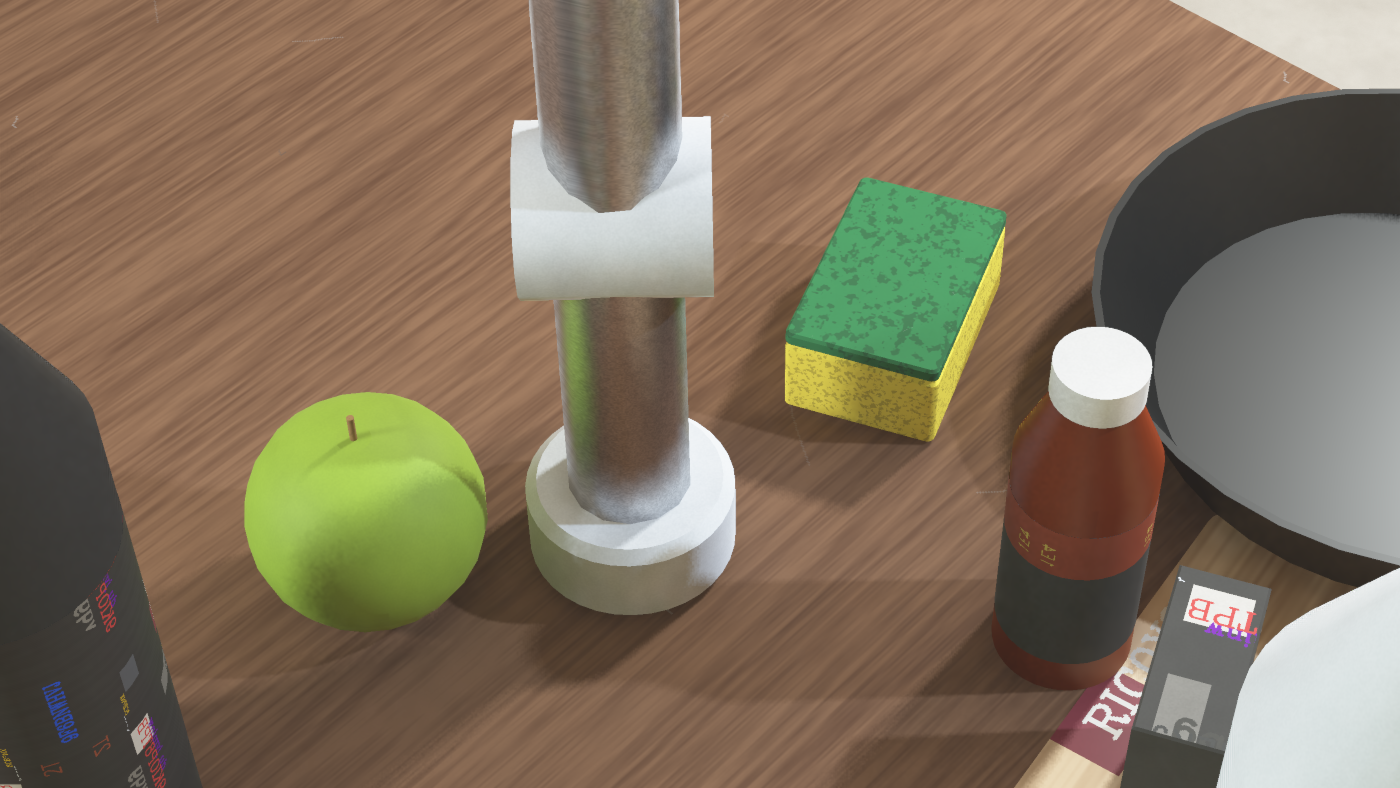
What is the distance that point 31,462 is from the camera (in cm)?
65.6

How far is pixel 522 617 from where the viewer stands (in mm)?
872

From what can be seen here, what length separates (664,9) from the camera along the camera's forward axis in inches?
27.79

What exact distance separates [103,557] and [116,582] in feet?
0.045

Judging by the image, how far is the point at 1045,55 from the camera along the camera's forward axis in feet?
3.500

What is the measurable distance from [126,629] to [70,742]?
0.121 feet

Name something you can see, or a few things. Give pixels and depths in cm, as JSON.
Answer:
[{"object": "sponge", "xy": [894, 308], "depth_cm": 91.4}]

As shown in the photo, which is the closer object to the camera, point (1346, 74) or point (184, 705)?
point (184, 705)

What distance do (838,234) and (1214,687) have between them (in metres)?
0.265

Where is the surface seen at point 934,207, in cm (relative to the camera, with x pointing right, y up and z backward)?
(8.8, 7.0, -94.9)

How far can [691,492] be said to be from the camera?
2.830ft

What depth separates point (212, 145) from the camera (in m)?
1.037

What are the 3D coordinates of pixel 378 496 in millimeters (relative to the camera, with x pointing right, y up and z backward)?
(-104, -33, -818)

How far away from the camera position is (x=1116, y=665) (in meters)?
0.848

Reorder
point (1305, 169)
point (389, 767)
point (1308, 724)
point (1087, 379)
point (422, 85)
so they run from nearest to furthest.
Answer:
1. point (1308, 724)
2. point (1087, 379)
3. point (389, 767)
4. point (1305, 169)
5. point (422, 85)

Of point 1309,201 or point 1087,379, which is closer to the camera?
point 1087,379

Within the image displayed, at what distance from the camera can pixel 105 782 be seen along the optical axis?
742 millimetres

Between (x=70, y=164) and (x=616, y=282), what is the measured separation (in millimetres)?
361
